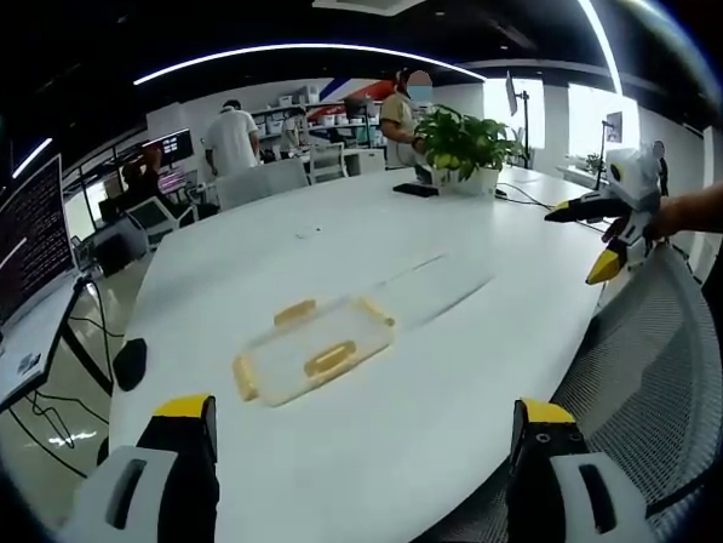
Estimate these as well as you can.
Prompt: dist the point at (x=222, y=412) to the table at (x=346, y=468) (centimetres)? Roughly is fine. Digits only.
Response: 15

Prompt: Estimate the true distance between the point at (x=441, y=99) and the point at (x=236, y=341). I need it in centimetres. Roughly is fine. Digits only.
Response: 752

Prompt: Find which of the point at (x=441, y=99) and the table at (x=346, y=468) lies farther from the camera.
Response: point at (x=441, y=99)

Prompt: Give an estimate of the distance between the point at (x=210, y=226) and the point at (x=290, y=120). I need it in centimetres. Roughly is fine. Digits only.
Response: 517

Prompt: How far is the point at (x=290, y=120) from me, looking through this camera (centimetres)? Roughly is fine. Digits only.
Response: 480

